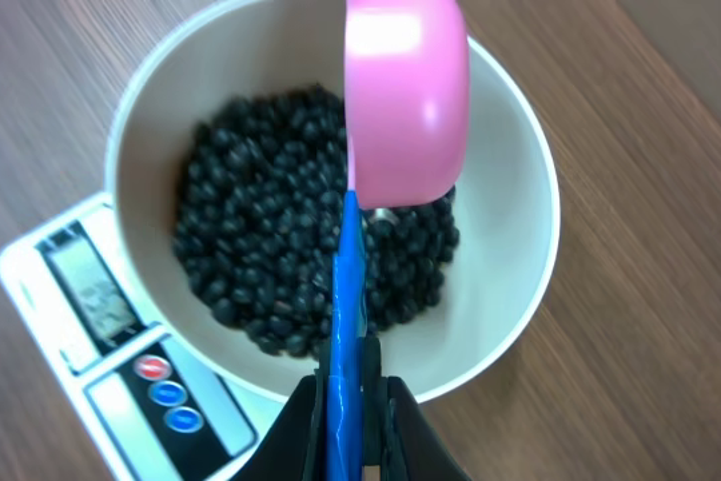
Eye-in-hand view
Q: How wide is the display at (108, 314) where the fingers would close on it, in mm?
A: approximately 19 millimetres
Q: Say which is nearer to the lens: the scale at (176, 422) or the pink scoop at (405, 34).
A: the pink scoop
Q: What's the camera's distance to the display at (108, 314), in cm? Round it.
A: approximately 21 centimetres
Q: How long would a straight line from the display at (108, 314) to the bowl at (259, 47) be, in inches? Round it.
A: approximately 6 inches
